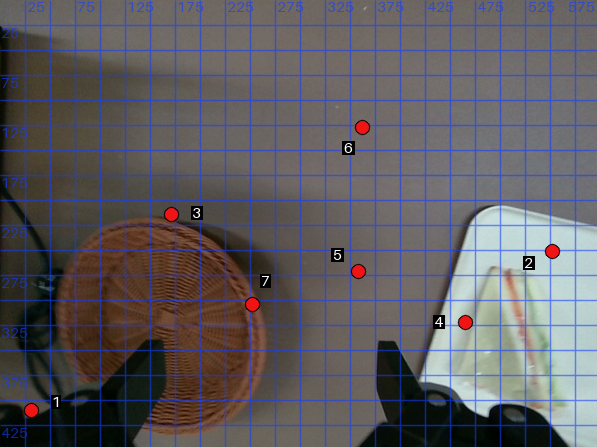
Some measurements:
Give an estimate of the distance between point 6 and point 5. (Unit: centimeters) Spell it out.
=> Eighteen centimetres
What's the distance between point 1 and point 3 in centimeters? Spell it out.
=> Forty-two centimetres
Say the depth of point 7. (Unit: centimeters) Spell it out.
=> Forty-three centimetres
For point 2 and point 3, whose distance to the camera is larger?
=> Point 3
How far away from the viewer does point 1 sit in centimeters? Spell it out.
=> Fifty-nine centimetres
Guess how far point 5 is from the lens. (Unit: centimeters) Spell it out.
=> Forty-six centimetres
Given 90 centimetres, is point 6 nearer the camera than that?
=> Yes
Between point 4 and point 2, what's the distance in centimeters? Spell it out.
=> Thirteen centimetres
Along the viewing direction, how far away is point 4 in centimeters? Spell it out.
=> Forty-four centimetres
